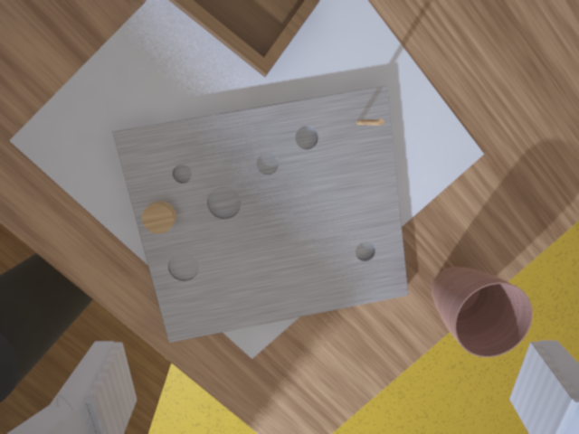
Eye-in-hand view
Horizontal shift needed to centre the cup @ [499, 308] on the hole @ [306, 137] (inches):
8
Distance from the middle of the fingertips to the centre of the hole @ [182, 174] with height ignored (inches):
3
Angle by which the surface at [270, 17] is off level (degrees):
0
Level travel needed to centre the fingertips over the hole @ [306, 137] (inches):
2
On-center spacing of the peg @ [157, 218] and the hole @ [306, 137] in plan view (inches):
5
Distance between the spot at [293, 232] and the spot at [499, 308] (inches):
8
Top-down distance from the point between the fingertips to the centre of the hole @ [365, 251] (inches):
4
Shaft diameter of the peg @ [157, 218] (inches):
1
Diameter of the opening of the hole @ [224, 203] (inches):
1
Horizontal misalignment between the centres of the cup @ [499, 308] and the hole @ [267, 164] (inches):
8
